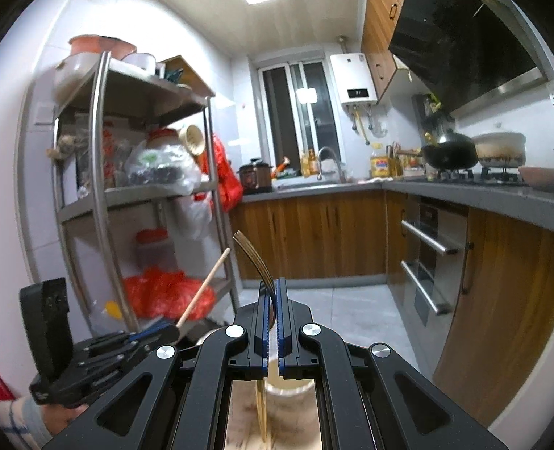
further back: the black wok at pixel (451, 152) or point (257, 178): Point (257, 178)
distance from camera to point (249, 223): 1.72 metres
more distant: point (198, 250) or point (172, 100): Point (198, 250)
the black wok at pixel (451, 152) → point (90, 199) length: 1.28 metres
further back: point (118, 92) or point (97, 224): Point (118, 92)
point (90, 199) distance to camera: 0.37 metres
distance point (118, 92) to point (97, 224): 0.47 metres
